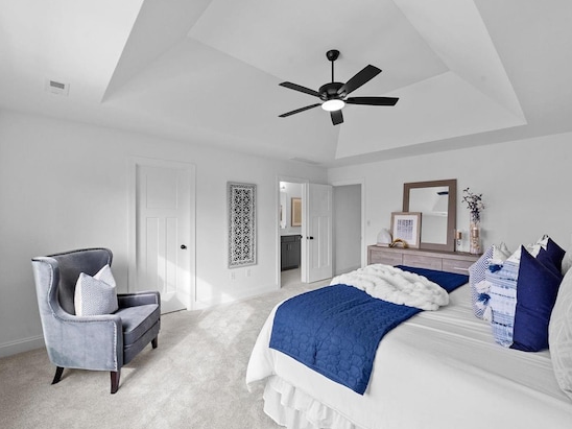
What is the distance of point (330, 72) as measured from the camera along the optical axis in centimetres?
310

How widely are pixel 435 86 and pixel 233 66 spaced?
7.73 ft

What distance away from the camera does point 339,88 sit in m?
2.34

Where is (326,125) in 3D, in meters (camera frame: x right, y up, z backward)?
(0.61, 1.36, -4.39)

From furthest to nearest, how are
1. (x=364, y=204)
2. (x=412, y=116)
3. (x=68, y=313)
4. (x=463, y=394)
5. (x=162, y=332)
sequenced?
(x=364, y=204) > (x=412, y=116) > (x=162, y=332) > (x=68, y=313) > (x=463, y=394)

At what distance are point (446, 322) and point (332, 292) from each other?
73cm

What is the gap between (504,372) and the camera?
1.14m

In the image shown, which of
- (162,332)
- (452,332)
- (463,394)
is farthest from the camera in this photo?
(162,332)

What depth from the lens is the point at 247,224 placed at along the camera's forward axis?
14.9 feet

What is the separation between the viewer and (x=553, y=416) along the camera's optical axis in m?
0.94

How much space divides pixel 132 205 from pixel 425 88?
3.79 m

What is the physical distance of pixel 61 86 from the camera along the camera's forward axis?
7.47 feet

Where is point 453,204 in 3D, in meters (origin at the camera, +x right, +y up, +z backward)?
(2.45, 0.15, -4.24)

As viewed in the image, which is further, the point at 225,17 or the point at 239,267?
the point at 239,267

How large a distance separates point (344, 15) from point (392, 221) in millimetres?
3374

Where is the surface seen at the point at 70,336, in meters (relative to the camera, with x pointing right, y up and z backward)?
(-1.63, -0.92, -2.13)

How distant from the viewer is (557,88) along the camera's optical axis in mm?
2260

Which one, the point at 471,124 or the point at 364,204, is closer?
the point at 471,124

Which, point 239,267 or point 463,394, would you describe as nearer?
point 463,394

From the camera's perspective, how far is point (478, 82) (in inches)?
110

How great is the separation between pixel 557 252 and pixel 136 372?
3.22 meters

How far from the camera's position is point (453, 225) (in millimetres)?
4224

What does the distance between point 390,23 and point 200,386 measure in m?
3.23
